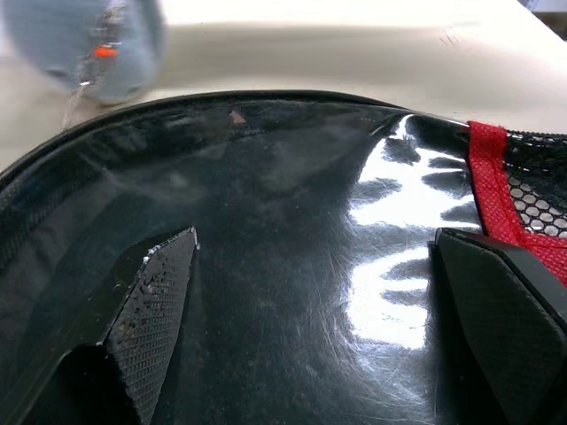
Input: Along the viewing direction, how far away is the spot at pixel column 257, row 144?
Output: 13.0 centimetres
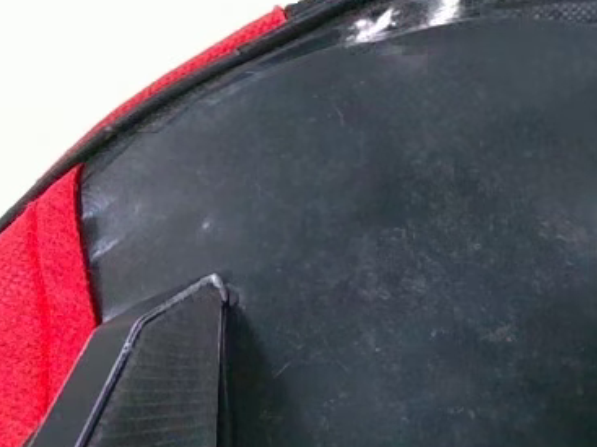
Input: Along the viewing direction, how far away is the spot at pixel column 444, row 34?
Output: 11.8 centimetres
